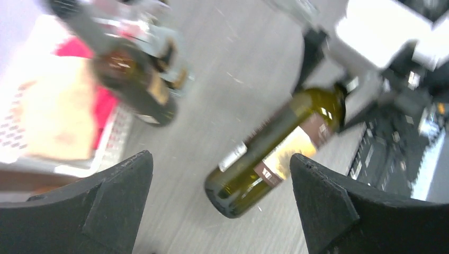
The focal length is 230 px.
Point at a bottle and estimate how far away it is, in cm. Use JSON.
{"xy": [122, 68], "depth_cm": 28.1}
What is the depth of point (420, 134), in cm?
42.7
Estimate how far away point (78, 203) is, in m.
0.074
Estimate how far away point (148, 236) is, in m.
0.409
